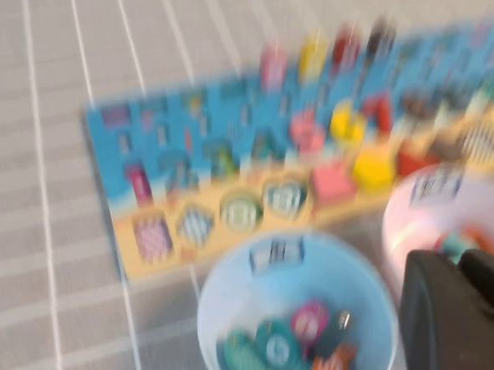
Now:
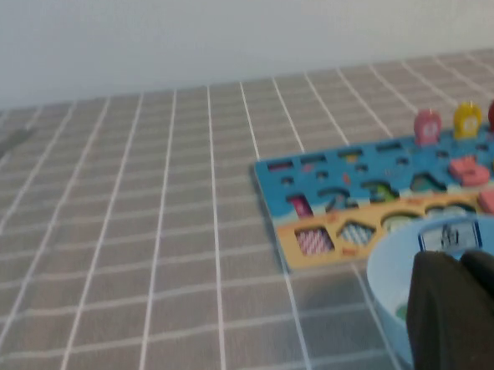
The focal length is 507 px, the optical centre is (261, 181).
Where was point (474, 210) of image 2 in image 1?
[306, 191]
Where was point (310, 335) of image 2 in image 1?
[148, 361]
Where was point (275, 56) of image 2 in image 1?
out of view
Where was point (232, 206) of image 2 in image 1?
[62, 182]
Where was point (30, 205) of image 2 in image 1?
out of view
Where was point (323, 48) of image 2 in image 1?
out of view
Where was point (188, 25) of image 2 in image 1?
out of view
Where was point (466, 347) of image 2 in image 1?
on the gripper
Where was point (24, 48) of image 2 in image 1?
out of view
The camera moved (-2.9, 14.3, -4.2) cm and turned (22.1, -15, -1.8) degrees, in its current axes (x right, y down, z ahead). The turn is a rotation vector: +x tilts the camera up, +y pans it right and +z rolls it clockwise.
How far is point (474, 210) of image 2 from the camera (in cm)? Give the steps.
In image 1: (306, 191)
Lens distortion: small
Without the rotation = (306, 191) rotated by (-22.1, 15, 1.8) degrees = (455, 412)
Shift in y = 412 - 210 = 202 px
Pixels from centre = 412 - 181 = 231 px
Depth = (focal length × move down - pixels from centre × move ahead) / shift = (507 × 14.3 - 231 × (-4.2)) / 202 = (7250.1 - (-970.2)) / 202 = 8220.3 / 202 = 40.7 cm
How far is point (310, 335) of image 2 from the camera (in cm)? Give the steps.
In image 1: (148, 361)
Lens distortion: small
Without the rotation = (148, 361) rotated by (-22.1, 15, 1.8) degrees = (263, 619)
Shift in y = 619 - 335 = 284 px
Pixels from centre = 619 - 181 = 438 px
Depth = (focal length × move down - pixels from centre × move ahead) / shift = (507 × 14.3 - 438 × (-4.2)) / 284 = (7250.1 - (-1839.6)) / 284 = 9089.7 / 284 = 32.0 cm
